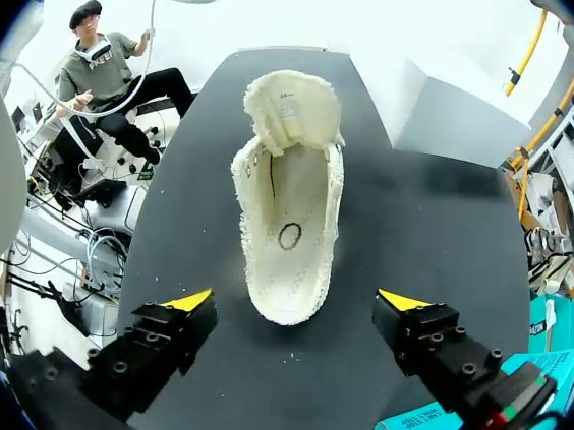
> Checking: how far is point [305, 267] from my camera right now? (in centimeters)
The z-distance from the camera to point [305, 267] is 20.3 centimeters.
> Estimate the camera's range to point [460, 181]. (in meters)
The distance between the lens and point [460, 181] is 0.273 meters.
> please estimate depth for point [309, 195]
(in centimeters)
Point [309, 195] lies at roughly 25.1 centimeters from the camera.
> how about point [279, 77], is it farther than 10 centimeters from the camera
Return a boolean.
True
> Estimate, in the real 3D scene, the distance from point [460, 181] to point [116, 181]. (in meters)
Measured point to point, point [460, 181] and point [116, 181] are 1.146 meters apart.
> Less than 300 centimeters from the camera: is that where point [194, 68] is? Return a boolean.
True
